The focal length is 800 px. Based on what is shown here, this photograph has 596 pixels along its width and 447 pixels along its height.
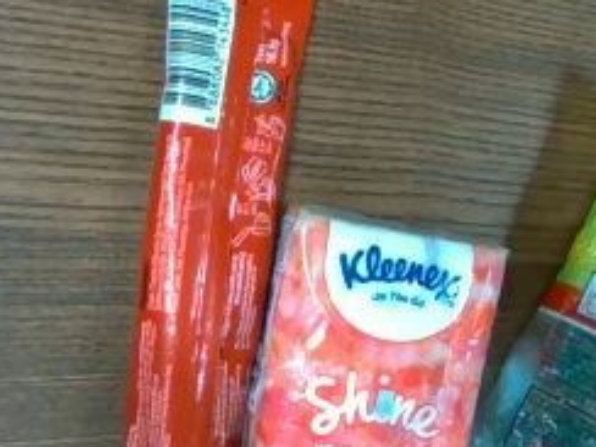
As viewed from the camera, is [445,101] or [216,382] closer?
[216,382]

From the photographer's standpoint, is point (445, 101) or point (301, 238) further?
point (445, 101)

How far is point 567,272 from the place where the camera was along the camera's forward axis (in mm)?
210

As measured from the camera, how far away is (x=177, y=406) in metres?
0.185

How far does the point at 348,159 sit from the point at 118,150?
57 mm

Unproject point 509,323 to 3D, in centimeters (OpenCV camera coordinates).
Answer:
(6.0, 2.8, 22.1)

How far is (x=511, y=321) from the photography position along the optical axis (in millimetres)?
221

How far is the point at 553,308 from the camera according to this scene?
20.8cm

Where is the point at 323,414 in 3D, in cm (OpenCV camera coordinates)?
(0.6, 4.3, 18.0)

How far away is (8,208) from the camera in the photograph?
0.185 m

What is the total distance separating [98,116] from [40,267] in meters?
0.037

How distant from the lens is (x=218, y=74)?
0.187 m

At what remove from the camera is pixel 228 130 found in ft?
0.618

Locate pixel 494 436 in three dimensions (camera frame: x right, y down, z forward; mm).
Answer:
(52, 56, 207)

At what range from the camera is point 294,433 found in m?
0.180

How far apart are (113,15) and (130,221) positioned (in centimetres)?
4.8

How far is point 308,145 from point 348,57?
25 mm

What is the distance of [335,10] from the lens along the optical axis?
0.200m

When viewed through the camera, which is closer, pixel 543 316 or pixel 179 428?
pixel 179 428

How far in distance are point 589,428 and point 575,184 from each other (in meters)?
0.069
